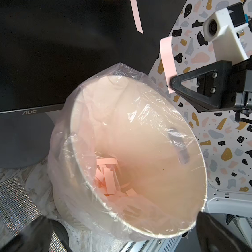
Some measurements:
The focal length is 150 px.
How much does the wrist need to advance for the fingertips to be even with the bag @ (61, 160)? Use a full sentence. The forward distance from the fingertips along the gripper's pointing direction to the bag @ (61, 160) is 78 millimetres.
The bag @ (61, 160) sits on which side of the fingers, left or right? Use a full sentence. In this image, the bag @ (61, 160) sits on the gripper's left.
